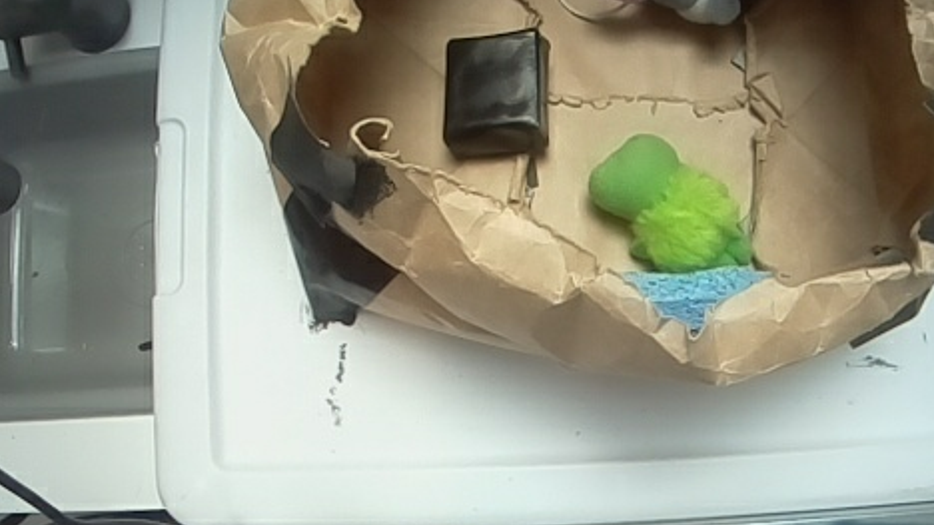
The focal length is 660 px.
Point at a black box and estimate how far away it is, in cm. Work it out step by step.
Position in the image: (497, 86)
Opposite edges: (495, 34), (495, 156)
Apparent size = 156 - 34 = 122 px
True size ≈ 5.0 cm
Distance from the camera = focal length * true size / apparent size = 660 * 5.0 / 122 = 27.0 cm
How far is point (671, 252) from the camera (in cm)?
27.0
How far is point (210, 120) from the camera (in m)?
0.301
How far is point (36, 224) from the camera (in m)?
0.312
